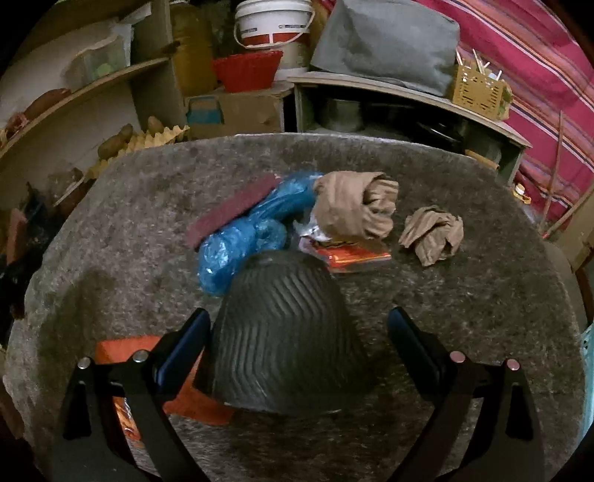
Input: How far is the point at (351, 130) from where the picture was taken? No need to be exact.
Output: About 70 centimetres.
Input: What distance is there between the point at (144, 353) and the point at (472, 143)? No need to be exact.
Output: I get 92 centimetres.
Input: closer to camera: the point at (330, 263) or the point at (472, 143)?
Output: The point at (330, 263) is closest.
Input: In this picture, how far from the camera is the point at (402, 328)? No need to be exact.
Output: Looks like 9 centimetres.
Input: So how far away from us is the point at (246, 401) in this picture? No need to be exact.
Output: Looks like 6 centimetres.
